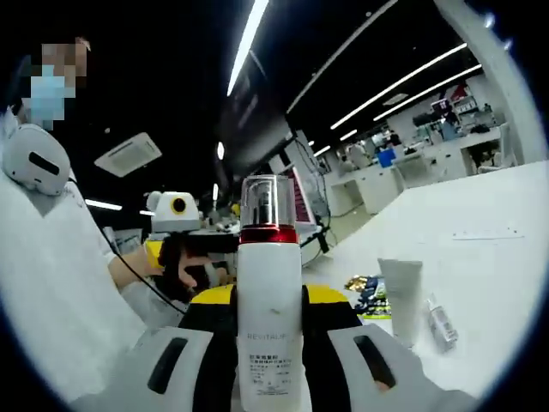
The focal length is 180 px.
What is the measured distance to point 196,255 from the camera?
10.20 inches

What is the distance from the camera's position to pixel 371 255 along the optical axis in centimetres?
52.4

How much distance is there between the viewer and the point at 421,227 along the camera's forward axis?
1.554 feet

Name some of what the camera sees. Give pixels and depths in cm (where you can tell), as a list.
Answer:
- white pump bottle [268, 326]: 8.3 cm
- white table [489, 257]
- white tube [400, 300]: 15.6 cm
- small clear bottle [441, 319]

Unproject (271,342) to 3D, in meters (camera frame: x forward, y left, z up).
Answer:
(0.080, 0.000, -0.075)

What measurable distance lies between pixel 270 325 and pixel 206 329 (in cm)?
3.7

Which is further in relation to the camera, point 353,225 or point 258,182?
point 353,225

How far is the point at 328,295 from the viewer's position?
3.55 inches

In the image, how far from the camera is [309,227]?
2.150 feet

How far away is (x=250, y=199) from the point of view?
116 mm

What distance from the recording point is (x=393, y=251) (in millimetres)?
462

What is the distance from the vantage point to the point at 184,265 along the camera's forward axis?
0.249 meters

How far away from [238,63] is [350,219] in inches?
125.22

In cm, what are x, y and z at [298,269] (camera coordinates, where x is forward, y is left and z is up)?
(10.1, -1.6, -3.6)

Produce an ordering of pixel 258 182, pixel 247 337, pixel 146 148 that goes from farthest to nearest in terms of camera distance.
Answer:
pixel 146 148 → pixel 258 182 → pixel 247 337

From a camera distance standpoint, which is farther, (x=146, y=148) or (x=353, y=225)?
(x=353, y=225)

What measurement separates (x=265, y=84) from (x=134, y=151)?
2.688 m

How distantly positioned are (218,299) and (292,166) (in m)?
0.584
